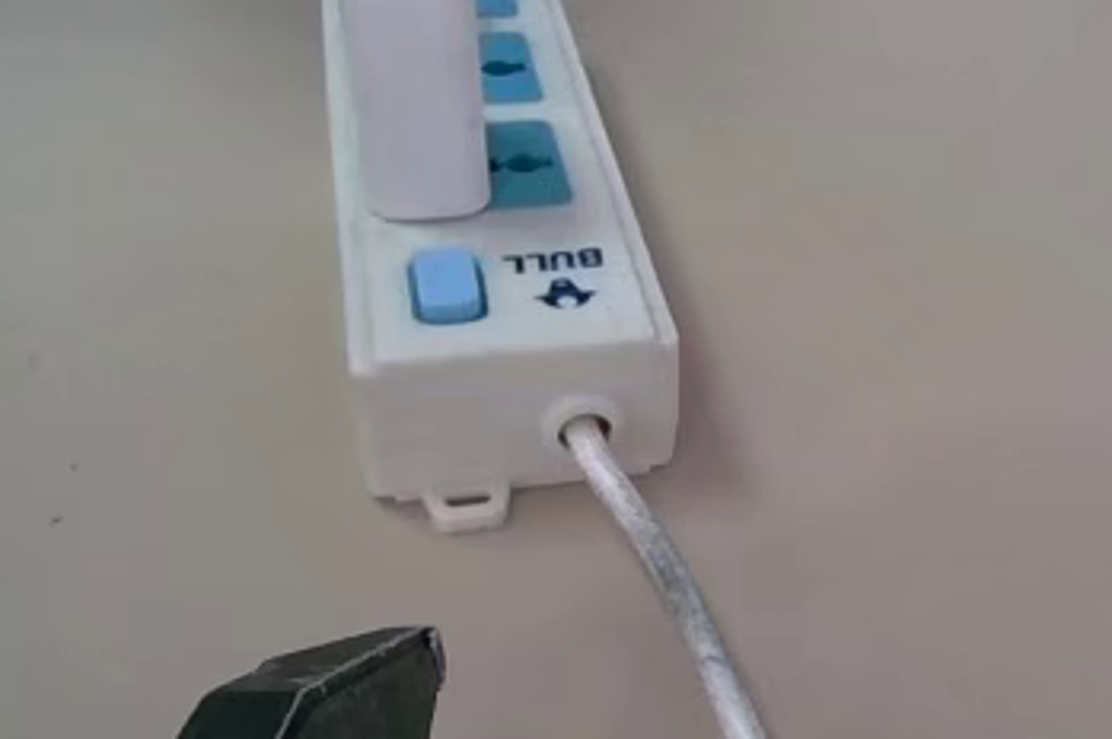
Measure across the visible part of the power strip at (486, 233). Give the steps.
Physical size ≈ 5.6 cm
Endpoints: (344, 246), (636, 221)
Size in pixels = √((636 - 344)² + (246 - 221)²) = 293 px
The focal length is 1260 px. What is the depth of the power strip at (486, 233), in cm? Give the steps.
Distance = focal length · physical size / size in pixels = 1260 · 5.6 / 293 = 24.1 cm
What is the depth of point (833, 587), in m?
0.240
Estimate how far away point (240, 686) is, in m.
0.076
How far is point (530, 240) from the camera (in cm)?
23.9
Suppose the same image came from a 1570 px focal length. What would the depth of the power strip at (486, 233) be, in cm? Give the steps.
Distance = focal length · physical size / size in pixels = 1570 · 5.6 / 293 = 30.0 cm
